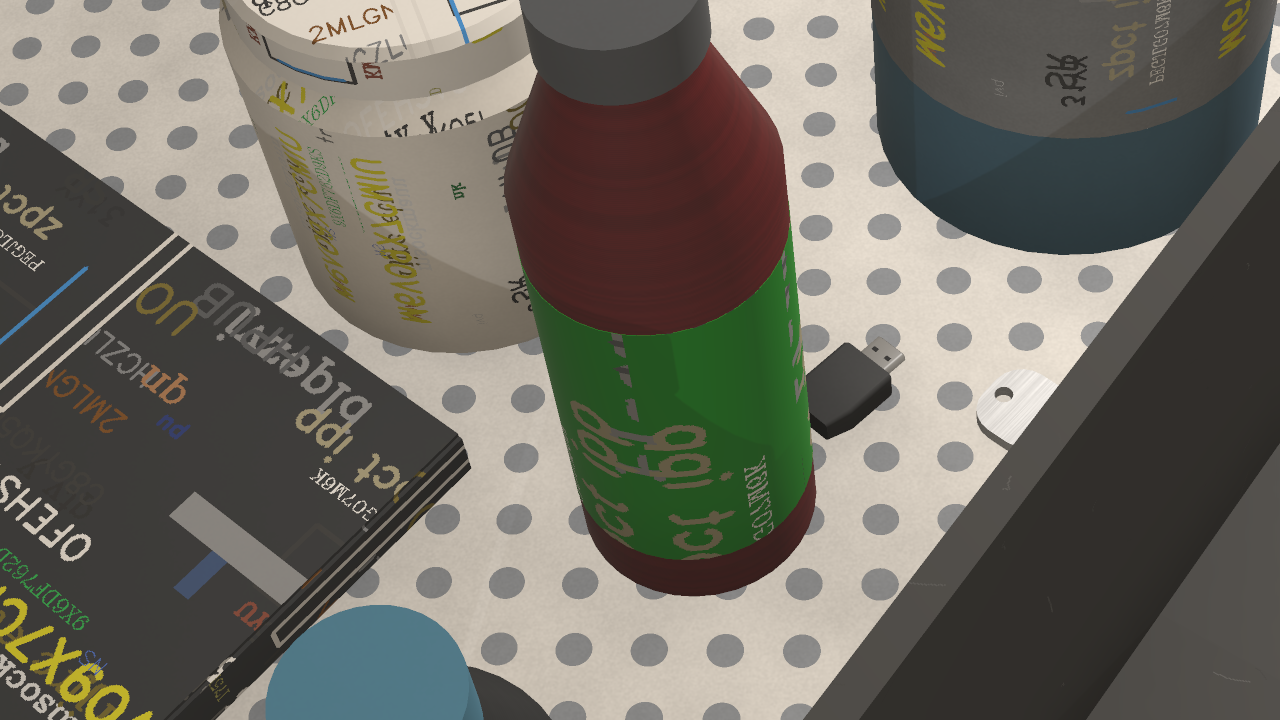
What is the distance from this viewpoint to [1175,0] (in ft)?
1.531

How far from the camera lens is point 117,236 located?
547 mm

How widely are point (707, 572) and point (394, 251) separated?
94 mm

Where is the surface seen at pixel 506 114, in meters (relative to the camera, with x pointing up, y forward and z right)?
(0.048, 0.467, -0.026)

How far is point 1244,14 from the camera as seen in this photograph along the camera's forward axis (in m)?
0.485

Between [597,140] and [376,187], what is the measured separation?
102mm

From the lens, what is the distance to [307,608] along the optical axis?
491mm

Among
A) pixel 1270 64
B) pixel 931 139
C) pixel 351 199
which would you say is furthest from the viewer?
pixel 1270 64

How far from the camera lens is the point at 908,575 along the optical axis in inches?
19.16

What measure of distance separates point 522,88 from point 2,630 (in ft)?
0.509

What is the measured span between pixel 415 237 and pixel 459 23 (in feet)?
0.183

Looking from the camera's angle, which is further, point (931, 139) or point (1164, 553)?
point (931, 139)

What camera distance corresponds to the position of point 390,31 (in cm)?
45.4

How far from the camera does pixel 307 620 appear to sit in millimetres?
493

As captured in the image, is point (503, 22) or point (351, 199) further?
point (351, 199)

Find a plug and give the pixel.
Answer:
[850, 386]

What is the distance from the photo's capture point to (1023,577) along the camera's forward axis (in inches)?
14.74

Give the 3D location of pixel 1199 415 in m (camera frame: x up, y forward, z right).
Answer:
(-0.010, 0.422, 0.100)
